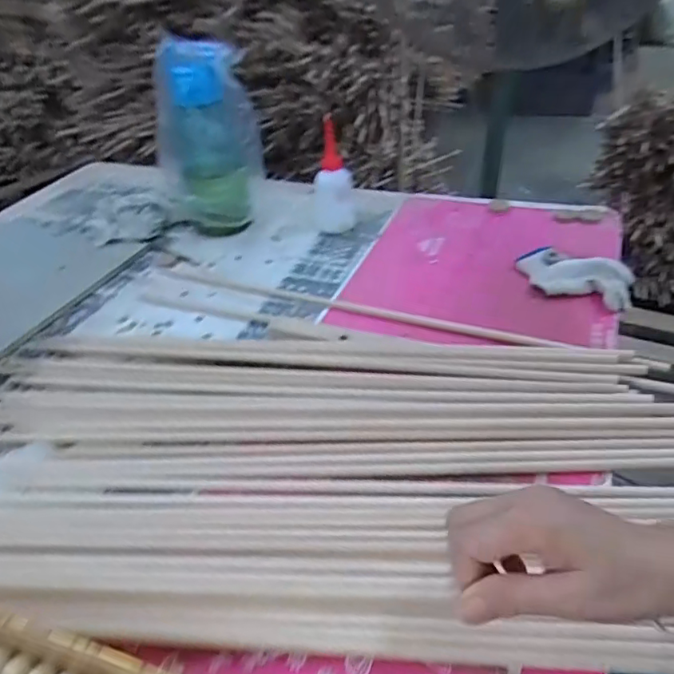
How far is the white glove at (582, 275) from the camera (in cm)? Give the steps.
Opposite edges: (515, 262), (629, 290)
Actual span ≈ 15.8 cm
Span in the image = √((629 - 515)² + (290 - 262)²) = 117 px
Focal length ≈ 560 px
Depth = focal length × actual span / span in the image = 560 × 15.8 / 117 = 75.6 cm
